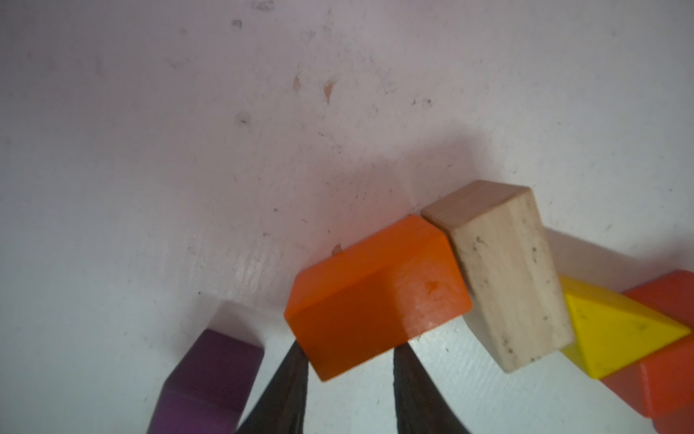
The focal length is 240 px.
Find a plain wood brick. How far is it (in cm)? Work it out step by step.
Location: (507, 278)
Opposite edges: (468, 287), (550, 252)
Apparent size = sqrt((550 - 468)**2 + (287 - 252)**2) = 89 px
Actual size ~ 2.9 cm
Depth = focal length * actual size / apparent size = 240 * 2.9 / 89 = 7.8 cm
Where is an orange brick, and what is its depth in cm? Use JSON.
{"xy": [375, 292], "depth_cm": 8.1}
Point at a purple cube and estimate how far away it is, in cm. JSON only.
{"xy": [214, 372], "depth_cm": 9.5}
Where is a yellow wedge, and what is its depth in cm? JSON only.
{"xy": [616, 334], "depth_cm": 8.9}
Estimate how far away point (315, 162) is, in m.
0.099
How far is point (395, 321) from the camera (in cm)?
8.3
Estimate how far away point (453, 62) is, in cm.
9.4
